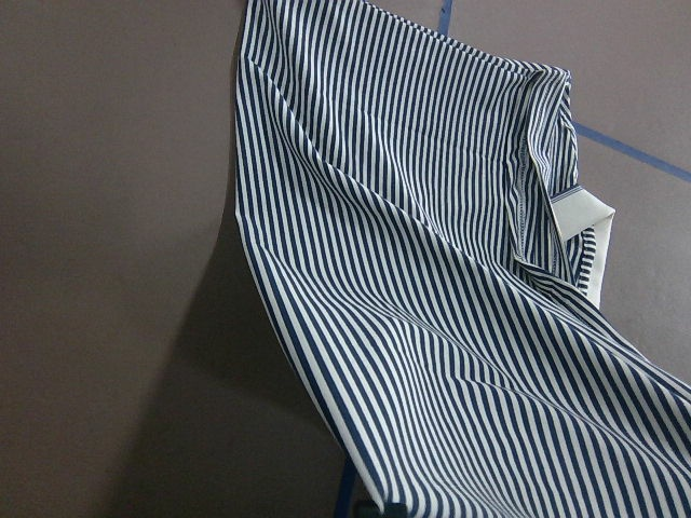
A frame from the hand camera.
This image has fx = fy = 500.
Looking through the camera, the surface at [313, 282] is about 13.2 in away.
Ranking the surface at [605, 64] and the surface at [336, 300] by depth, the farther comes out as the surface at [605, 64].
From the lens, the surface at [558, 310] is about 14.7 in away.
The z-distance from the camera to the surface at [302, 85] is 14.8 in.
